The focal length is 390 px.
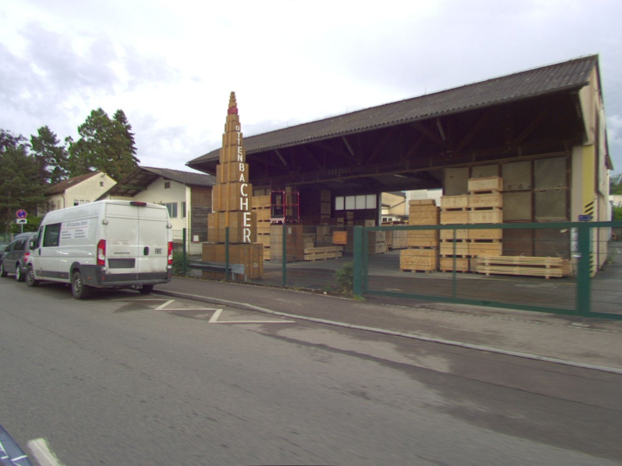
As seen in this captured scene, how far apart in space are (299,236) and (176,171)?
15.0m

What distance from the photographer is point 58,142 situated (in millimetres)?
72329

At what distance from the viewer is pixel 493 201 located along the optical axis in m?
14.4

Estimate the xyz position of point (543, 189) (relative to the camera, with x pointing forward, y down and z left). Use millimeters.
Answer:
(14146, -1499, -8234)

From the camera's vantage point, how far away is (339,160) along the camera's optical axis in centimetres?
1990

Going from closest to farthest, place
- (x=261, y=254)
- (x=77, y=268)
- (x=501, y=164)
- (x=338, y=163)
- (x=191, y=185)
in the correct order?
1. (x=77, y=268)
2. (x=261, y=254)
3. (x=501, y=164)
4. (x=338, y=163)
5. (x=191, y=185)

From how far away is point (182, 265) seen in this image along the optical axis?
1380cm

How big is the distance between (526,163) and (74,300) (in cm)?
1508

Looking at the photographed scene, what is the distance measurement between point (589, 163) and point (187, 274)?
46.7 ft

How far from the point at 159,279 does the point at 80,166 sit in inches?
2440

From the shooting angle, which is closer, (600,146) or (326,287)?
(326,287)

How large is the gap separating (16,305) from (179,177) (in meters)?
19.8

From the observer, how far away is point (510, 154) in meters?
14.7

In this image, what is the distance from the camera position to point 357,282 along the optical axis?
9518 mm

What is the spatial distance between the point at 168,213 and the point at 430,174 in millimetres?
19250

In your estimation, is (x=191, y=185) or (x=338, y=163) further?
(x=191, y=185)

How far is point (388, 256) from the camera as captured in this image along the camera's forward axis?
75.0 feet

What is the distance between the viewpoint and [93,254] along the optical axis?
9249mm

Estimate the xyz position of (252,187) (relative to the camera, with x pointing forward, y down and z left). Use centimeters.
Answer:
(1376, -158, 211)

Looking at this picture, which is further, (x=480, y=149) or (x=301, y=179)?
(x=301, y=179)

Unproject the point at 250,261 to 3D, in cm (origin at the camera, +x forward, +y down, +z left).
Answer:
(1310, 94, 204)

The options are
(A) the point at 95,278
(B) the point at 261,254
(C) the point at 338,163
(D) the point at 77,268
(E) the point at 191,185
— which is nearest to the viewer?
(A) the point at 95,278

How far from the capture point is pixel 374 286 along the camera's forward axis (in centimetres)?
930
